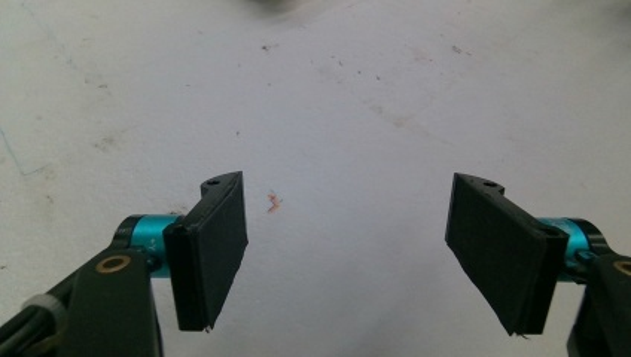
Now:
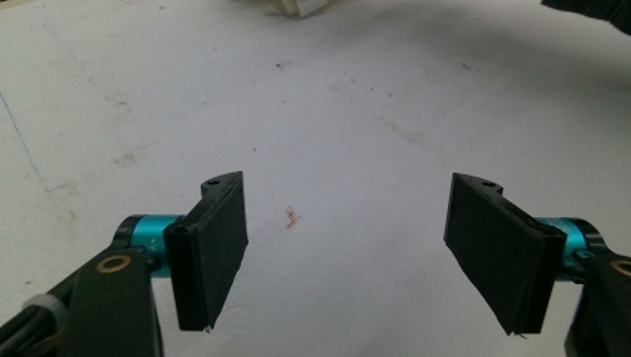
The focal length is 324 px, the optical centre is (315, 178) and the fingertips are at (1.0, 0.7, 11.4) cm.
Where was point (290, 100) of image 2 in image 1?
[276, 83]
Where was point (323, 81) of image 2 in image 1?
[310, 63]
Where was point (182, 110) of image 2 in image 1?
[164, 93]
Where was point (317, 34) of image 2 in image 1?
[305, 16]
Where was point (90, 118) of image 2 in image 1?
[69, 101]
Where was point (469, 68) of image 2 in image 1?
[459, 51]
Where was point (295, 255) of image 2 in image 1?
[277, 239]
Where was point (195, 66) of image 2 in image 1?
[179, 48]
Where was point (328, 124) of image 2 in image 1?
[313, 107]
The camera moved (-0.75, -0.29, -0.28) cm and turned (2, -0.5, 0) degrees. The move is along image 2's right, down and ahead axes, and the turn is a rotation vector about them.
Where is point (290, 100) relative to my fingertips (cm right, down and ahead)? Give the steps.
Same point in image 1: (276, 83)
Lens distortion: small
Corrected for the turn = (276, 83) rotated by (-2, 0.5, 0) degrees = (279, 95)
Disparity in x = 279 - 290 = -11 px
Pixels from centre = 279 - 315 = -36 px
Depth = (focal length * move right - pixels from centre * move ahead) / disparity = (324 * (-0.75) - (-36) * (-0.28)) / (-11) = (-243 - 10.08) / (-11) = -253.08 / (-11) = 23.0 cm
Right of the camera = (x - centre x) * depth / focal length = (290 - 315) * 23.0 / 324 = -1.8 cm
Down from the camera = (y - centre y) * depth / focal length = (100 - 178) * 23.0 / 324 = -5.5 cm
Offset = (right, down, depth) - fingertips = (-1.8, -5.5, 23.0) - (1.0, 0.7, 11.4) = (-2.8, -6.2, 11.6) cm
If I closed now, would that point be between the fingertips? no
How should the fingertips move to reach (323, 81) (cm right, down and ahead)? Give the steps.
Same point in image 1: (310, 63)
Lens distortion: small
Corrected for the turn = (310, 63) rotated by (-2, 0.5, 0) degrees = (313, 76)
Disparity in x = 313 - 323 = -10 px
Pixels from centre = 313 - 315 = -2 px
Depth = (focal length * move right - pixels from centre * move ahead) / disparity = (324 * (-0.75) - (-2) * (-0.28)) / (-10) = (-243 - 0.56) / (-10) = -243.56 / (-10) = 24.4 cm
Right of the camera = (x - centre x) * depth / focal length = (323 - 315) * 24.4 / 324 = 0.6 cm
Down from the camera = (y - centre y) * depth / focal length = (81 - 178) * 24.4 / 324 = -7.3 cm
Offset = (right, down, depth) - fingertips = (0.6, -7.3, 24.4) - (1.0, 0.7, 11.4) = (-0.4, -8.0, 13.0) cm
If I closed now, would that point be between the fingertips? no
